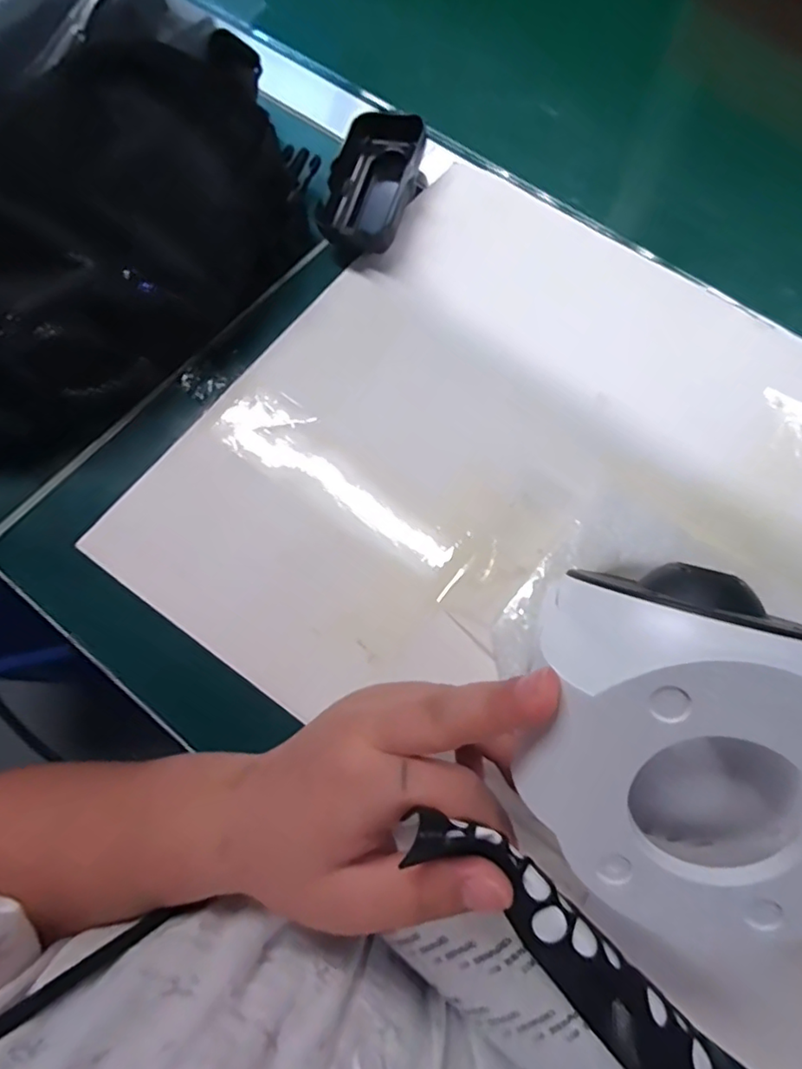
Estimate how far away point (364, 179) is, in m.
0.364
